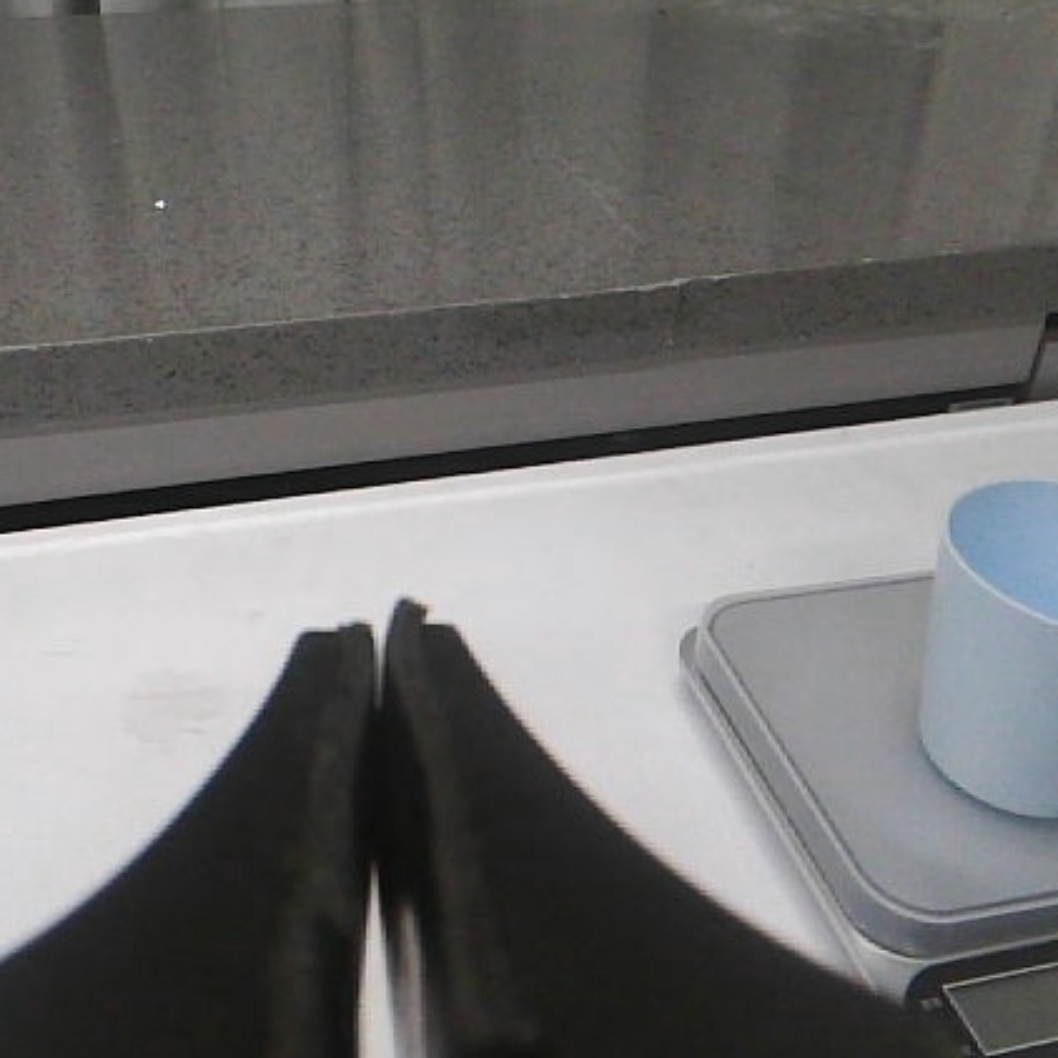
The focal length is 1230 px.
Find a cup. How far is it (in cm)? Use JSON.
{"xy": [1051, 640], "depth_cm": 33.4}
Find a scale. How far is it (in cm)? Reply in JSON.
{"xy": [1021, 931], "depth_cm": 35.5}
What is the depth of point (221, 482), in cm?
58.9
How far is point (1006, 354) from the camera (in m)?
0.656
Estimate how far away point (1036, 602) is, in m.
0.385
